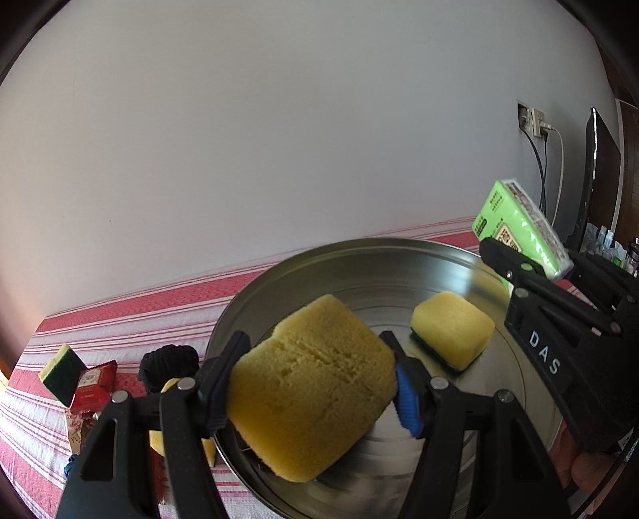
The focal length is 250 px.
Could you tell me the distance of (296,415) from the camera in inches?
3.10

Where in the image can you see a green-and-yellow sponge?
(60,371)

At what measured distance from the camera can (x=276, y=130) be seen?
1.016 ft

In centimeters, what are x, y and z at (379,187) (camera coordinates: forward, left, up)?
(39.3, -11.2, 14.5)

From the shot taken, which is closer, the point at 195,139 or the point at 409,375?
the point at 409,375

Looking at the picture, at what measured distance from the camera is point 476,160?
0.405 metres

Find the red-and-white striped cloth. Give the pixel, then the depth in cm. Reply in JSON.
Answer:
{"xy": [120, 319], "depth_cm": 29.9}

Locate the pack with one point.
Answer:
(519,228)

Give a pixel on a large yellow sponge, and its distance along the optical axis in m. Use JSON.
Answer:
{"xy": [316, 383], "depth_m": 0.085}

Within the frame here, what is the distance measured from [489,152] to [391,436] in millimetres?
579

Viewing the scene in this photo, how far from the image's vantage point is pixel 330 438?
7.6 centimetres

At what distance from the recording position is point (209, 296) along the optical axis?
1.082 ft

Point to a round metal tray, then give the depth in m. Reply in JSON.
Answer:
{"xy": [360, 260], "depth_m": 0.275}

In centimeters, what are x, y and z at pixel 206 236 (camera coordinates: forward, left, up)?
(36.5, 17.1, 5.8)

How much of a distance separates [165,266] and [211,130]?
0.236 metres

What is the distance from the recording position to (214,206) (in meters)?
0.345

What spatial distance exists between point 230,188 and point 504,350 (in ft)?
1.313

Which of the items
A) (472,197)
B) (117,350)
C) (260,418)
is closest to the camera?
(260,418)

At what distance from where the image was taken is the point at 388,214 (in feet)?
1.391

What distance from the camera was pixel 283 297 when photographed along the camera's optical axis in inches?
9.84

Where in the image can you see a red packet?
(94, 385)

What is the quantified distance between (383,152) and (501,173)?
1.173 ft

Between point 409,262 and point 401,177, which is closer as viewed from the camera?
point 409,262
